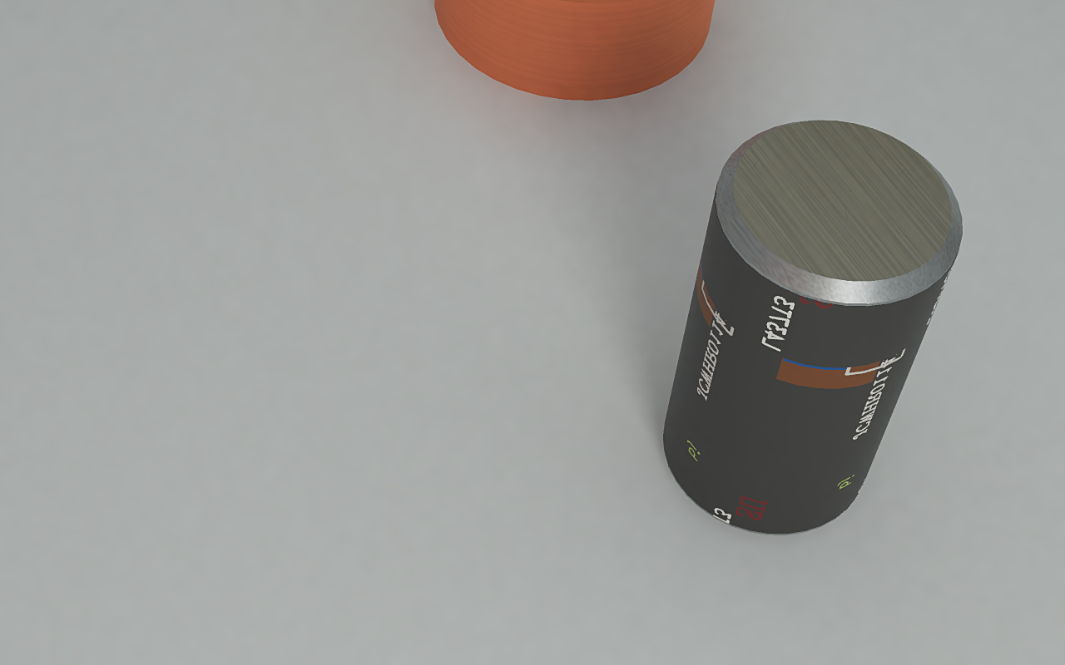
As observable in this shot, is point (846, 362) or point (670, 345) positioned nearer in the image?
point (846, 362)

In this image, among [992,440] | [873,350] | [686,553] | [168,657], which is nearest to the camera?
[873,350]

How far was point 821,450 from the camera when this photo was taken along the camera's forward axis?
18.31 inches

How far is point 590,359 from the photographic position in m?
0.544

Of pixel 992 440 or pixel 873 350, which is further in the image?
pixel 992 440

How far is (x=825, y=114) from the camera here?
2.048ft

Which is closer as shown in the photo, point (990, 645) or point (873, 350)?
point (873, 350)

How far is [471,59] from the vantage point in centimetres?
62.7

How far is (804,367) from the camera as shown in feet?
1.424

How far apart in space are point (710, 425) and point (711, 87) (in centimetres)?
19.8

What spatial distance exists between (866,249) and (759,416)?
0.064 meters

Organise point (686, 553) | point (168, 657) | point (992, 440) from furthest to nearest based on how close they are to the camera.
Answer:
point (992, 440) → point (686, 553) → point (168, 657)

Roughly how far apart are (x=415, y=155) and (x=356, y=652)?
203mm

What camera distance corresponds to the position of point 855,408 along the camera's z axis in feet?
1.480

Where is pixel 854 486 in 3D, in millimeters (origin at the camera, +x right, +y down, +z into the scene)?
(99, 47, 497)

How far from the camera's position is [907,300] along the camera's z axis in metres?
0.416

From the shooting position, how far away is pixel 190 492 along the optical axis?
502mm

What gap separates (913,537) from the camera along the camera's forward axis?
20.02 inches

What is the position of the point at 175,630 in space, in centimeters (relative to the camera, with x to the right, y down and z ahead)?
(-10.4, 8.7, 47.3)

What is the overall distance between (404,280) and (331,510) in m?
0.096

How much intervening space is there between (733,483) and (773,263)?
0.095 m

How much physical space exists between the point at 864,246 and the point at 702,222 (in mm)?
170

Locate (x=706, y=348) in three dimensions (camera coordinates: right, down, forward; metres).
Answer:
(0.049, 0.005, 0.457)
